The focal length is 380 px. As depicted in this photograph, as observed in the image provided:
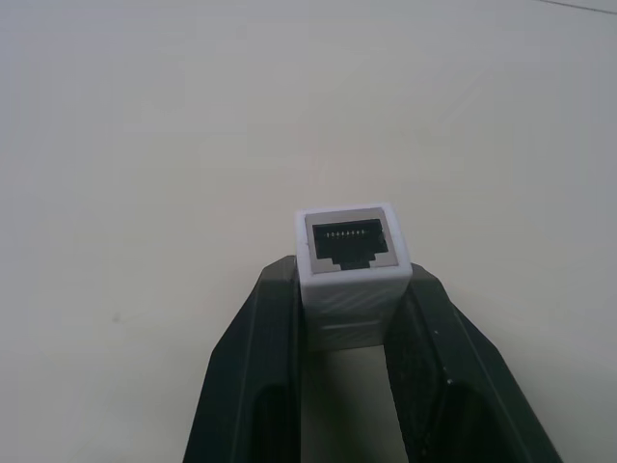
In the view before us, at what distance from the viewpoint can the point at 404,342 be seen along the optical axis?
0.073 m

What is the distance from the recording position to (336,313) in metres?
0.079

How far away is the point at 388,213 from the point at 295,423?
44 millimetres

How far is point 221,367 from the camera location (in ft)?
0.199

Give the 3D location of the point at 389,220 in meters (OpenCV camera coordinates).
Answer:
(0.017, -0.003, 0.079)

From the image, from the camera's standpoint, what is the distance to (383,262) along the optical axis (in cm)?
7.3

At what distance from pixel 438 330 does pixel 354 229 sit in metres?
0.025

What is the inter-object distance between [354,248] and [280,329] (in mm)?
22

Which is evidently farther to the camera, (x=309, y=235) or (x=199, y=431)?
(x=309, y=235)

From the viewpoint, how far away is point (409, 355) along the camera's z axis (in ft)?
0.231

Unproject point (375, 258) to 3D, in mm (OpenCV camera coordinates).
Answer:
(13, 5, 73)

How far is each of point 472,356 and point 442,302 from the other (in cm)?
1.2

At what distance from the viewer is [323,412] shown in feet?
0.272

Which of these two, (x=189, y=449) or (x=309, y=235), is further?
(x=309, y=235)

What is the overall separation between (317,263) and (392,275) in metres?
0.014

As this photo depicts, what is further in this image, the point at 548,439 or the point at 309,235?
the point at 309,235

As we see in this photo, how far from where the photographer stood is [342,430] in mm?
81

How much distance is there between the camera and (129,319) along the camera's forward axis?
94mm

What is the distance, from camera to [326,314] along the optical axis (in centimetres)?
7.9

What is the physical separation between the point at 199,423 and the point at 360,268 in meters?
0.037

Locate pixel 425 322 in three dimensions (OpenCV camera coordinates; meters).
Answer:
(0.020, 0.016, 0.066)
